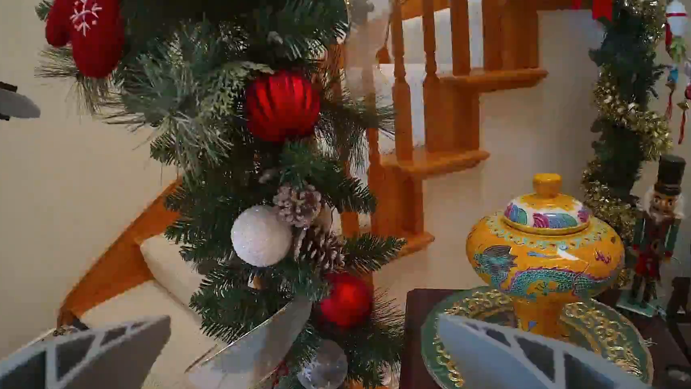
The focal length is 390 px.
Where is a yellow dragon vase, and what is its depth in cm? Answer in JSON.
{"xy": [545, 253], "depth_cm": 32.5}
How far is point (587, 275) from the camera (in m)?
0.308
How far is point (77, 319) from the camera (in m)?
1.602
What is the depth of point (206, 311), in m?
0.520
